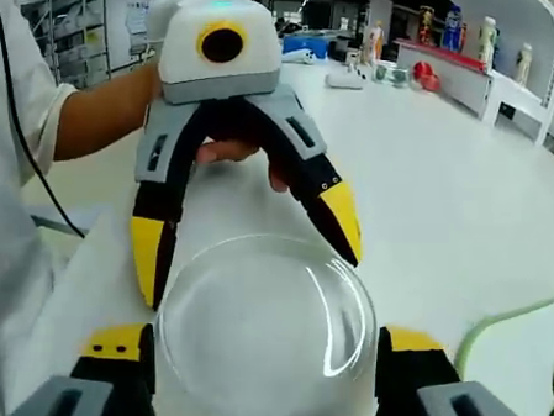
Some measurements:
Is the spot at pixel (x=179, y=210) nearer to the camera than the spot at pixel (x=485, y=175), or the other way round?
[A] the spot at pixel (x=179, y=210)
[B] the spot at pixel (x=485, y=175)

A

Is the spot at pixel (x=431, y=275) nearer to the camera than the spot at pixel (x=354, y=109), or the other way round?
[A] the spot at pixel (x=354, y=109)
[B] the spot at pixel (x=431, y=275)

B

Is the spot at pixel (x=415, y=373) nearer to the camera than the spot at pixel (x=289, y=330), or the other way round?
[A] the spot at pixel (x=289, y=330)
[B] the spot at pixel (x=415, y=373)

B

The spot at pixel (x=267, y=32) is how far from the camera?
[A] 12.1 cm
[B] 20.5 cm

A

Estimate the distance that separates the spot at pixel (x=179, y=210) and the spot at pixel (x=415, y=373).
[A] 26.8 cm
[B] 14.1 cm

B

